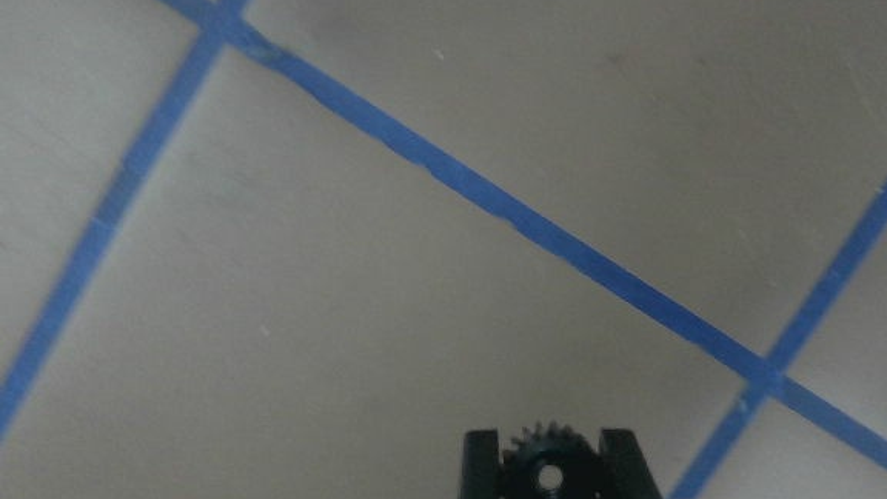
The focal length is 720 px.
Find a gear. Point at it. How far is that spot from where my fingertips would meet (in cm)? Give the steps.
Where the fingertips would meet: at (548, 475), depth ≈ 16.0 cm
Gear: at (548, 475), depth ≈ 14.3 cm
Forward = object depth - fingertip depth = 14.3 - 16.0 = -1.7 cm
Right of the fingertips ≈ -0.1 cm
Down from the fingertips ≈ -0.6 cm
Total distance = √(forward² + right² + down²) = √((-1.7)² + (-0.1)² + (-0.6)²) = 1.8 cm
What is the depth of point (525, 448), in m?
0.145
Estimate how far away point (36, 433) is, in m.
0.272
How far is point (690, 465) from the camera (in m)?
0.280
